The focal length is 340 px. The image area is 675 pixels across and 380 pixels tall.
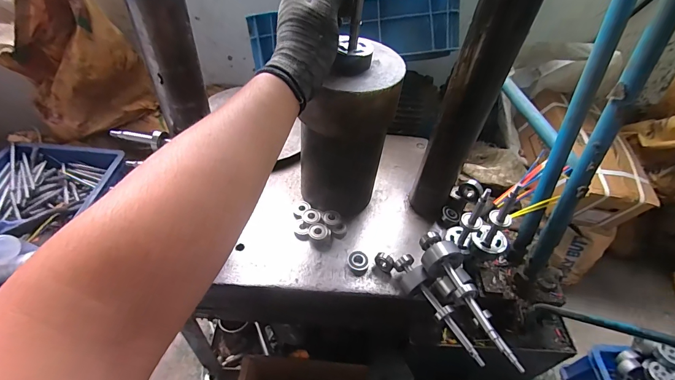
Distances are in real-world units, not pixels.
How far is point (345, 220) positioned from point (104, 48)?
820 mm

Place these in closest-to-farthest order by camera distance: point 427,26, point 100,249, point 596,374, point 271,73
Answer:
point 100,249 < point 271,73 < point 427,26 < point 596,374

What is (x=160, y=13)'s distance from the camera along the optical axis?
38.4cm

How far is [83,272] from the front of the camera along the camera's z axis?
174mm

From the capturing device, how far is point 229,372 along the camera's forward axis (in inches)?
31.17

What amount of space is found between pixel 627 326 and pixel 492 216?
191 mm

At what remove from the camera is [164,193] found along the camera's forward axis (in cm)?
21.2

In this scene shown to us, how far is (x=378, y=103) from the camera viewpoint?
42.7 cm

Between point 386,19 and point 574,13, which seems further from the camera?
point 574,13

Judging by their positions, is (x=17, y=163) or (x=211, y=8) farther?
(x=211, y=8)

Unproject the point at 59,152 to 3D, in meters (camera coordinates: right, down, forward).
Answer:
(-0.743, -0.101, 0.915)

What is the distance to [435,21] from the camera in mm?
682

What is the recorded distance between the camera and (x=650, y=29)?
1.239 ft

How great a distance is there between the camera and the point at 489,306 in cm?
65.4

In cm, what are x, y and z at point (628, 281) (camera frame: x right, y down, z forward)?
(94.1, 29.7, 111.0)

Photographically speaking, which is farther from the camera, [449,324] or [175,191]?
[449,324]

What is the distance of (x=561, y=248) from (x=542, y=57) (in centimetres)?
55.5

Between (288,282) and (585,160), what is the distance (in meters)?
0.446

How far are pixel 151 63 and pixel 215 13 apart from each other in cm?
73.1

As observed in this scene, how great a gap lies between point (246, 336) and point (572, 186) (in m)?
0.750

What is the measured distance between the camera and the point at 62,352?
160mm

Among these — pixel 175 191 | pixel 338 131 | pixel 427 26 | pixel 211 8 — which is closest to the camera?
pixel 175 191

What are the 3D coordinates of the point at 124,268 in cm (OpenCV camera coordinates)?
(-11.5, 4.2, 18.5)
